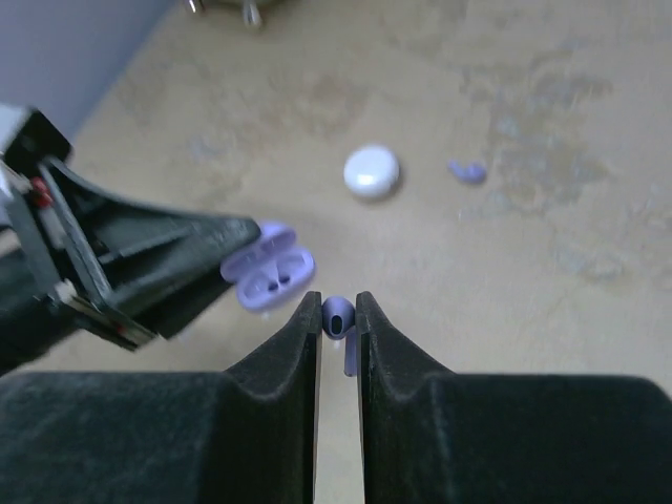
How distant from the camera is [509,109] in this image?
364mm

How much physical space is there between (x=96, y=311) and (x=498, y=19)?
1.434 ft

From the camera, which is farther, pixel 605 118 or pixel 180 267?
pixel 605 118

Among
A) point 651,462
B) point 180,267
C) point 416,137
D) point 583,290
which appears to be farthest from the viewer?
point 416,137

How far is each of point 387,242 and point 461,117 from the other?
0.138 meters

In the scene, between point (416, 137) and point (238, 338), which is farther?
point (416, 137)

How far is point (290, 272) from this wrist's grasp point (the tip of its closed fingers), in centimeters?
9.4

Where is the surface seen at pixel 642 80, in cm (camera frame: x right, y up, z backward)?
(24.7, 14.6, -33.6)

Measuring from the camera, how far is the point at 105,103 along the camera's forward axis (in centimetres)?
56.8

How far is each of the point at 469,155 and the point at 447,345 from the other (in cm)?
16.7

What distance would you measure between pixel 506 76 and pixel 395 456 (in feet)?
1.324

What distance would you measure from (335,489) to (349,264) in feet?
0.561

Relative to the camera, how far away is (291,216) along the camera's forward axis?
0.391 m

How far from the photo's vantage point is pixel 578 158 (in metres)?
0.327

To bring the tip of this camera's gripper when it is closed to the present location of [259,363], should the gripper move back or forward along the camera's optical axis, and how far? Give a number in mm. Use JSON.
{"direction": "back", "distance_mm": 66}

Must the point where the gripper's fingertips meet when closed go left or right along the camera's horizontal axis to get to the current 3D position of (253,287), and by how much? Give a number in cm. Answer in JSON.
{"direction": "left", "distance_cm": 5.0}

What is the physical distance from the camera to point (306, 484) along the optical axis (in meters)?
0.082

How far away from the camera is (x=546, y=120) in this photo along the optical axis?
13.71 inches

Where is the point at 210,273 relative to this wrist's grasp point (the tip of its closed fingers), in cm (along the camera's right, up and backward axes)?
(-7.6, 0.7, -8.9)

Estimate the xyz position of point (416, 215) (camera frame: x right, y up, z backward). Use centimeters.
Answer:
(6.2, 3.6, -35.1)

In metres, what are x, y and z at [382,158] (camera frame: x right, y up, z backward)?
(0.035, 0.087, -0.360)

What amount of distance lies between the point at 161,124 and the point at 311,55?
0.673 ft

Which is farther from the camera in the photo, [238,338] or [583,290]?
[238,338]

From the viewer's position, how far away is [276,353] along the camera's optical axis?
90 millimetres

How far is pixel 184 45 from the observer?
0.564 m

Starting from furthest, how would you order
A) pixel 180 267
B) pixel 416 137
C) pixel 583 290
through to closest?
pixel 416 137, pixel 583 290, pixel 180 267

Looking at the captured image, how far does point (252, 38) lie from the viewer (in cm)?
52.1
